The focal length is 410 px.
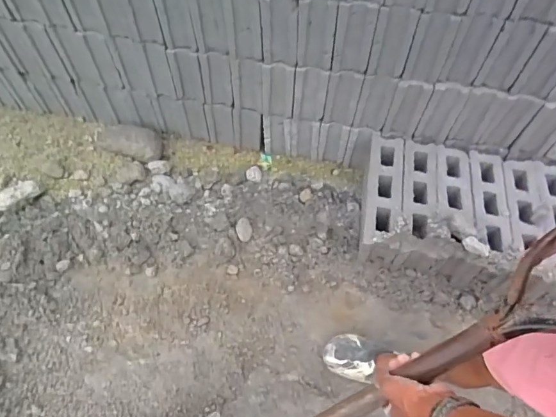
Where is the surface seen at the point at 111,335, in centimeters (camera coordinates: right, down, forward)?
(-47.3, 36.3, 116.9)

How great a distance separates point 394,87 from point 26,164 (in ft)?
4.313

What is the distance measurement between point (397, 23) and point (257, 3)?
1.181 ft

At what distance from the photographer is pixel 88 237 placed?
1.322m

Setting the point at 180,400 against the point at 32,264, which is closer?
the point at 180,400

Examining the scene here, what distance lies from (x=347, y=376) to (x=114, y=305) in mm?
705

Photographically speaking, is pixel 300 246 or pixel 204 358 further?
pixel 300 246

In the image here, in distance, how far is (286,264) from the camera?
1.250 meters

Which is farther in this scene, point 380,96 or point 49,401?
point 380,96

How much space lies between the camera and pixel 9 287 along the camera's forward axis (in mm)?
1177

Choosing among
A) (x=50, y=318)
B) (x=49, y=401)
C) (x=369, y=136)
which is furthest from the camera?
(x=369, y=136)

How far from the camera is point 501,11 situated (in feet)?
3.143

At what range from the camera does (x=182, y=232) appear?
1.309 metres

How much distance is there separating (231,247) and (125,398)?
0.491m

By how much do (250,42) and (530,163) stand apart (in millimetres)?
948

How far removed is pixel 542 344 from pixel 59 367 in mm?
1135

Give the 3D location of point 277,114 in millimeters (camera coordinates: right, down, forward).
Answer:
(-3, -313, 1361)

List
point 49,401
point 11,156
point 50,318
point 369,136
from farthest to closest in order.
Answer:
point 11,156, point 369,136, point 50,318, point 49,401

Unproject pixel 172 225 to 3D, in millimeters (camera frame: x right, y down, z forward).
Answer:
(-338, 53, 1314)

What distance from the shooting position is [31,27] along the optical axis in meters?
1.296

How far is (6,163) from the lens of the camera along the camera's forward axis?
1.507m

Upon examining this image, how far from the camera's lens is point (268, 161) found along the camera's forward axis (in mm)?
1519

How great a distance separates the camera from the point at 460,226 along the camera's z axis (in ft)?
3.700
